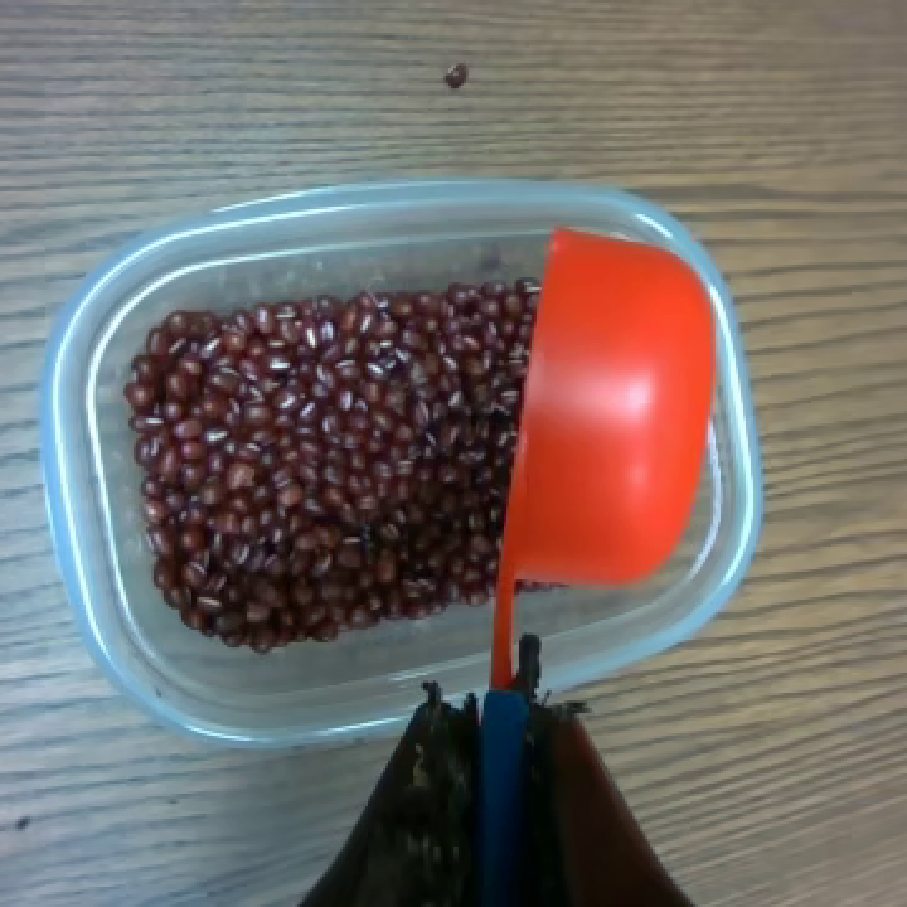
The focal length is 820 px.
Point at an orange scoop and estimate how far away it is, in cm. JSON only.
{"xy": [621, 353], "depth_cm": 11.9}
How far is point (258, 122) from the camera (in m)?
0.245
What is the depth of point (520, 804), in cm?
7.7
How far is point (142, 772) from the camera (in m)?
0.231
